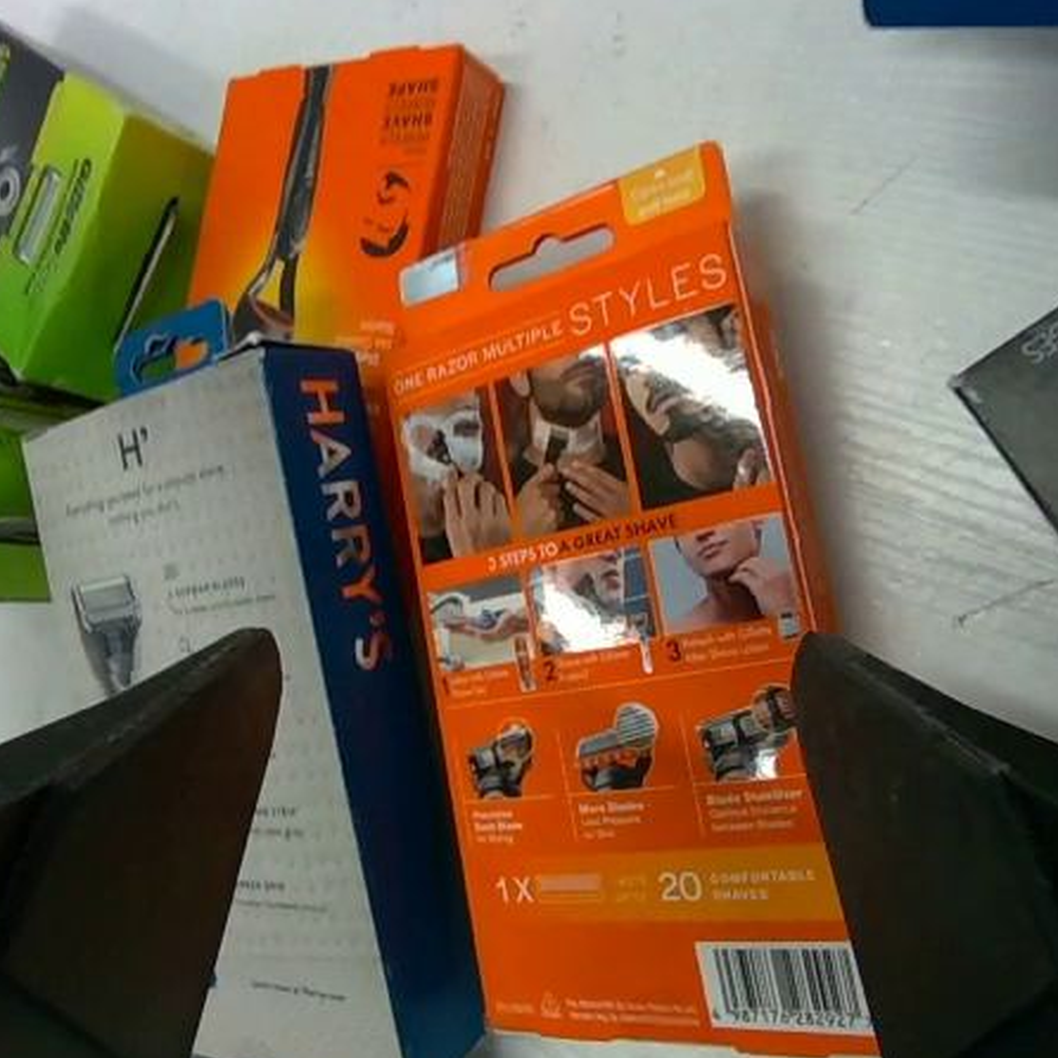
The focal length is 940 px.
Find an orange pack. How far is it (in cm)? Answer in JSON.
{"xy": [613, 532], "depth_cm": 21.1}
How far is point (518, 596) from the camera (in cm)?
22.3
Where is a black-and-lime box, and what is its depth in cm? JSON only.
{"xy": [48, 205], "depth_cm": 31.9}
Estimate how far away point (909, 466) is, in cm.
21.0
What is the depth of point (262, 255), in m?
0.296
